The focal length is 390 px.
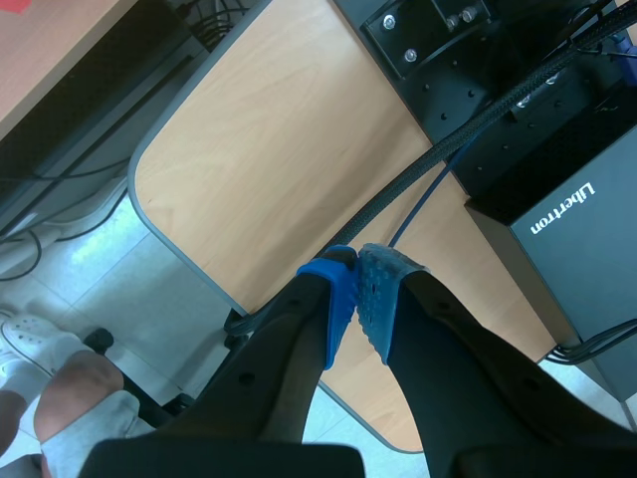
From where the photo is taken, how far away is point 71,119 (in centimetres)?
45.6

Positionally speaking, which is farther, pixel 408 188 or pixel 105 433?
pixel 105 433

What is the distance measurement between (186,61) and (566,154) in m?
0.48

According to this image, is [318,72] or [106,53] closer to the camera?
[318,72]

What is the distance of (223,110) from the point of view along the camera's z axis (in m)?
0.32

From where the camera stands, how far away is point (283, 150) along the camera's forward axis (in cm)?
33.9

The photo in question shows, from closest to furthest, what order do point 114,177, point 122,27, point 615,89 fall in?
1. point 615,89
2. point 122,27
3. point 114,177

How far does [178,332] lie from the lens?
1.17 m

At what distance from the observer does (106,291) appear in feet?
3.60

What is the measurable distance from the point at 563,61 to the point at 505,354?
27.3cm

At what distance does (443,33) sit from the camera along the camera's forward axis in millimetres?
311

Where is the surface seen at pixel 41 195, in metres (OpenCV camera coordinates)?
(-0.414, -0.075, 0.571)

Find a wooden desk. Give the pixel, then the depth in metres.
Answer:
(280, 149), 0.338 metres

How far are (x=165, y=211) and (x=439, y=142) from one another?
240 millimetres

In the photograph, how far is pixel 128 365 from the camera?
3.881 feet

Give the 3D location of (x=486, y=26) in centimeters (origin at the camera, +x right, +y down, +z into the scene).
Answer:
(13.1, -17.6, 31.0)

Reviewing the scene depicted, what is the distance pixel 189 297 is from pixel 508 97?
3.388 ft

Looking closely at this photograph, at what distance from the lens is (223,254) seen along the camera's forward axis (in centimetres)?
36.1
